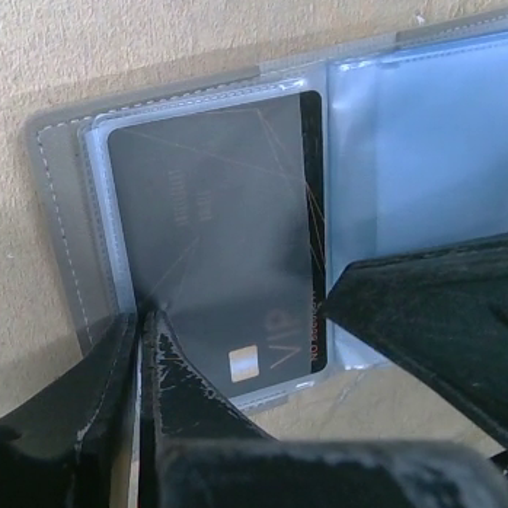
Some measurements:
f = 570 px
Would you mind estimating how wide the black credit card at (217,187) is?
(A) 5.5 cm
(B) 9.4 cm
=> A
